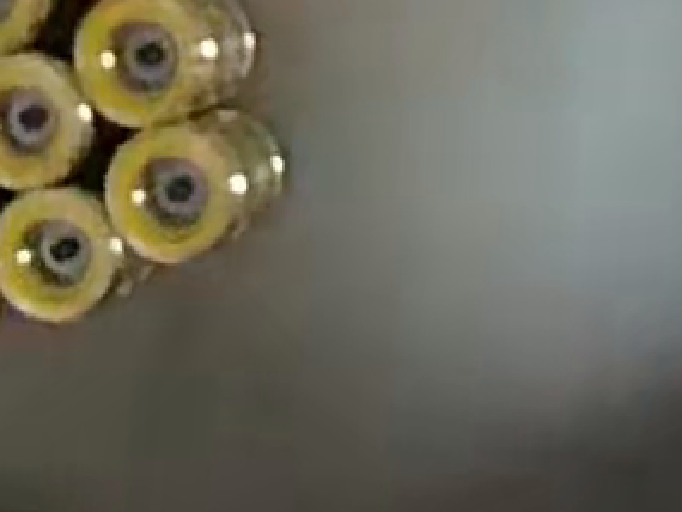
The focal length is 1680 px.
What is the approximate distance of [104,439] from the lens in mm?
445

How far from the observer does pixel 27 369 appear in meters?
0.439

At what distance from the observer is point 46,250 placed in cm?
40.1

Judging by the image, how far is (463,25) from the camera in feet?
1.407

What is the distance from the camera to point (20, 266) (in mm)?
392
